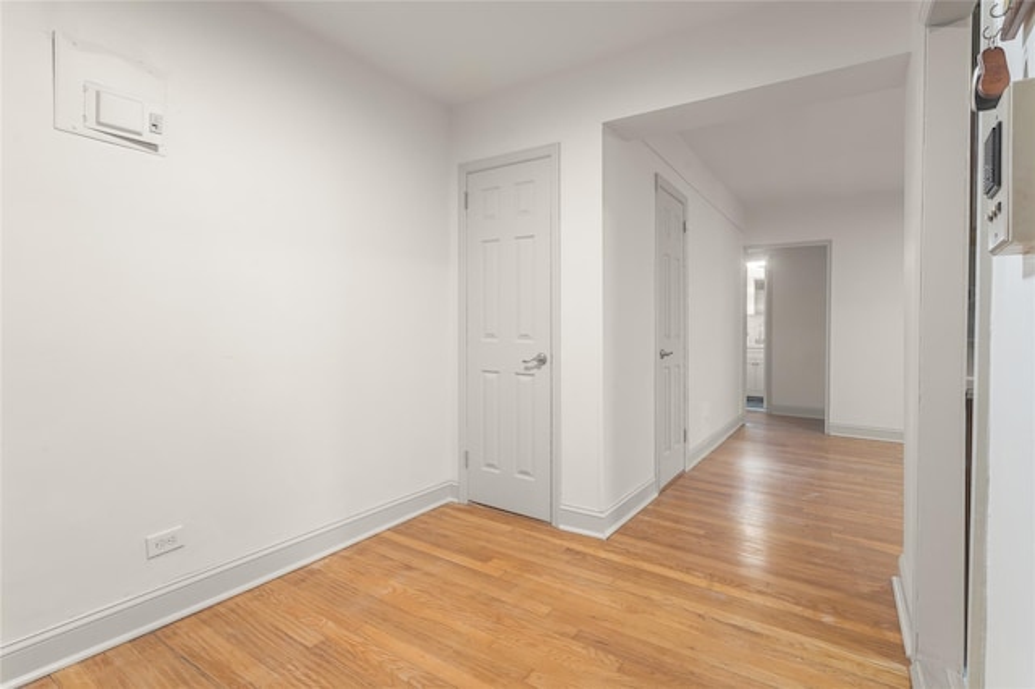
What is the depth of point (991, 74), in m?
0.76
